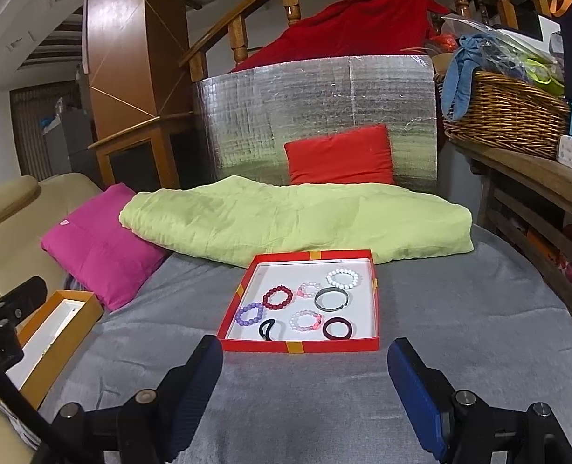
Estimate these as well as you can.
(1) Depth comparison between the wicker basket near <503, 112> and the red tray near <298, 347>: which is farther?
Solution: wicker basket
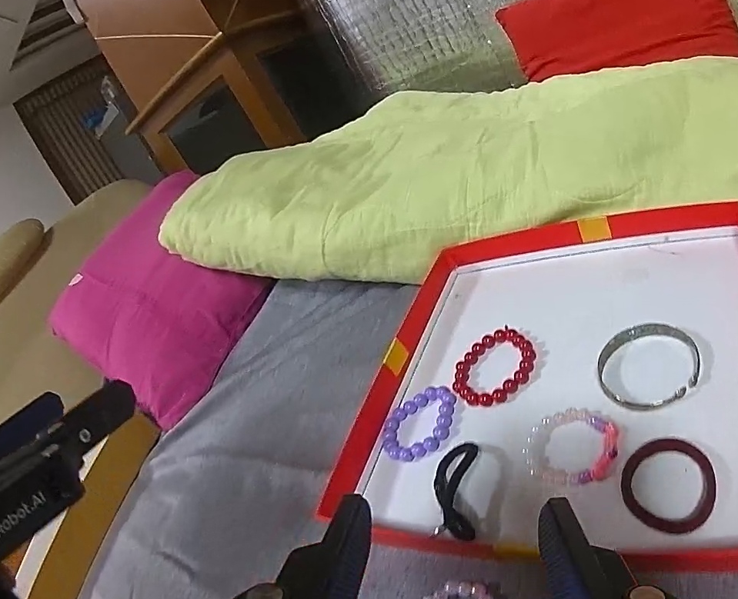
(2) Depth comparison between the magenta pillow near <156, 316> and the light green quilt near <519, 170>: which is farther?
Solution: magenta pillow
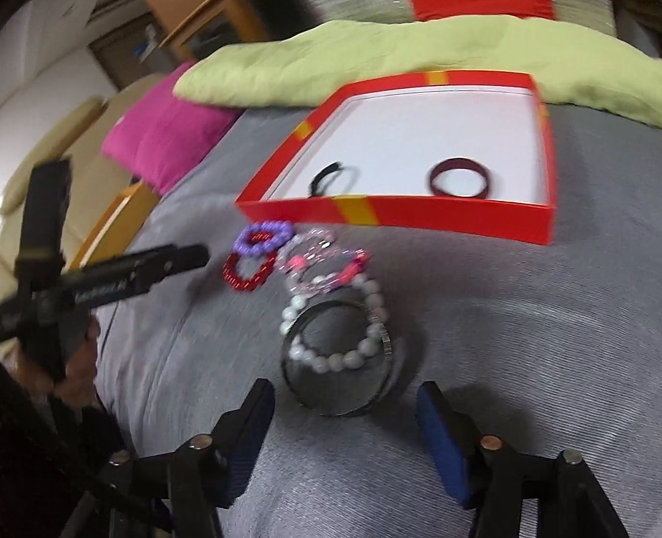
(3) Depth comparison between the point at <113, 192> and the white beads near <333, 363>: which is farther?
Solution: point at <113, 192>
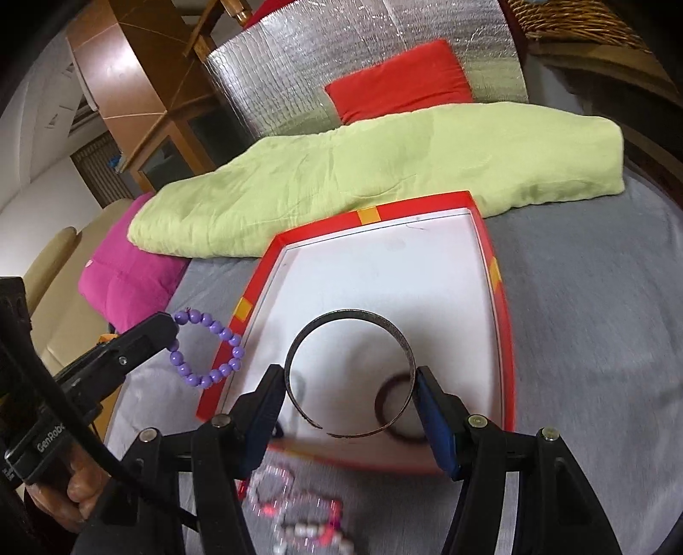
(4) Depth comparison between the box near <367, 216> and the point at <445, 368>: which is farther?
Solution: box near <367, 216>
